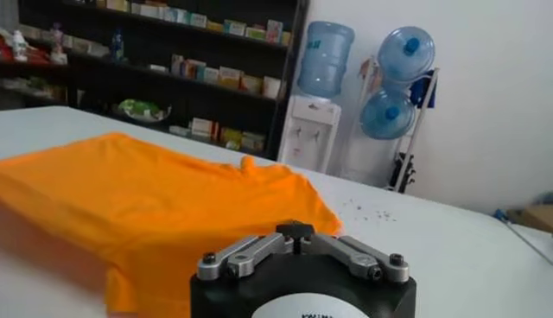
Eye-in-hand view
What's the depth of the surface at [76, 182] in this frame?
roughly 0.44 meters
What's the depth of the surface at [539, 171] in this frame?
roughly 1.83 meters
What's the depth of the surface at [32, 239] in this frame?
roughly 0.31 meters
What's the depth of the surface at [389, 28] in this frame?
roughly 1.75 meters
